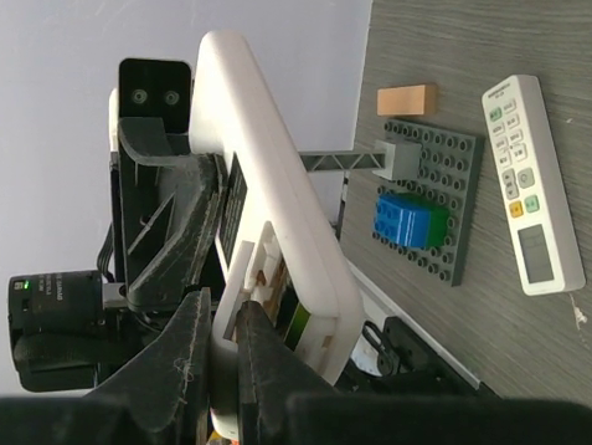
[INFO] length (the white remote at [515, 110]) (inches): 5.9
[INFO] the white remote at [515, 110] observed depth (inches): 14.3
